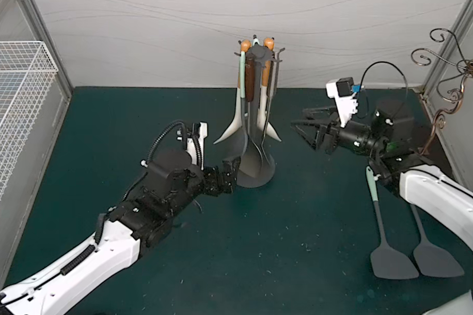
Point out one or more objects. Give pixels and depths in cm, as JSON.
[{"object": "grey spatula mint handle", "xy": [387, 263], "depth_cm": 85.3}, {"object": "steel turner wood handle", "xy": [254, 54], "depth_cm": 73.7}, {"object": "copper mug tree stand", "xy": [457, 81], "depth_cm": 86.4}]
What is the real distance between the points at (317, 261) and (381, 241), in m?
0.164
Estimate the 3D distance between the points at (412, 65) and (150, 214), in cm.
64.8
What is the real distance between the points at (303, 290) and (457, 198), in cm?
43.3
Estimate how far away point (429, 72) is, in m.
1.220
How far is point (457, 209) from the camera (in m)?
0.530
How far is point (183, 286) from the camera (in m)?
0.849
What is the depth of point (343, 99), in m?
0.733
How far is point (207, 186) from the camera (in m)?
0.718
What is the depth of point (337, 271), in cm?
86.8
